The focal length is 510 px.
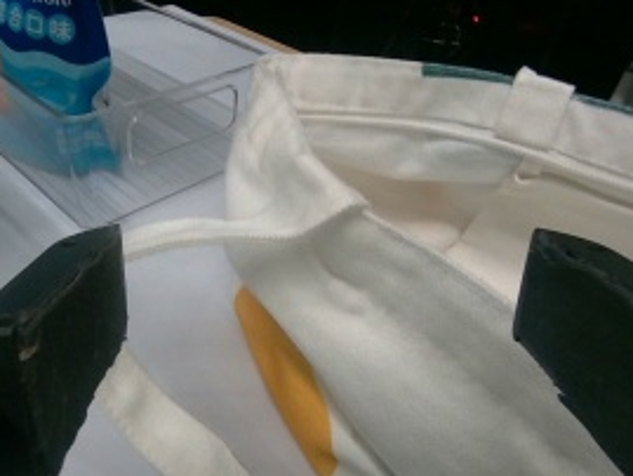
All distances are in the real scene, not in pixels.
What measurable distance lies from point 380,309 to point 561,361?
7.3 cm

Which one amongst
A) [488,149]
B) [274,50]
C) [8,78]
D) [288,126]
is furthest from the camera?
[274,50]

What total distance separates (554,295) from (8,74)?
32.6 centimetres

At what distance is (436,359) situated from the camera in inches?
5.80

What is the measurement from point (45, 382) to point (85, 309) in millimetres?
14

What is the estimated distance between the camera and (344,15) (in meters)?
1.733

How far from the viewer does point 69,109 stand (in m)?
0.301

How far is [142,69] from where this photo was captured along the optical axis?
0.497m

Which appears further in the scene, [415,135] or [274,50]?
[274,50]

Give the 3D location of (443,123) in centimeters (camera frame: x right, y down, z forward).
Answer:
(6.0, -5.4, 24.8)

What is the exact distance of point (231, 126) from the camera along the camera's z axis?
0.424 m

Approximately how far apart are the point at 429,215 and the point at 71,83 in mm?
220

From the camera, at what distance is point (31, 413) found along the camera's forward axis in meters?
0.061

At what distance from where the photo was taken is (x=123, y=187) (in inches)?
13.29

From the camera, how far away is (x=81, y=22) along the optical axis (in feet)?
0.890

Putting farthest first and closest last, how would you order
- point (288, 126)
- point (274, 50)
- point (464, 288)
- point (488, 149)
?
point (274, 50) > point (488, 149) > point (288, 126) > point (464, 288)

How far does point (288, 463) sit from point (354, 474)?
0.031 metres

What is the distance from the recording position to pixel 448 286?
0.142 metres

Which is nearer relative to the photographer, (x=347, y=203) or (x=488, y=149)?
(x=347, y=203)

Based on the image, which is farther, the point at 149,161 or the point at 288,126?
the point at 149,161

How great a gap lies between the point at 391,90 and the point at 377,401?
15.1 cm

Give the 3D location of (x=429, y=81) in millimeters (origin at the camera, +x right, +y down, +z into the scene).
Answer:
(52, -72, 241)

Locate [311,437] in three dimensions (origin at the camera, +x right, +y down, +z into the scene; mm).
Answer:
(-2, 77, 199)
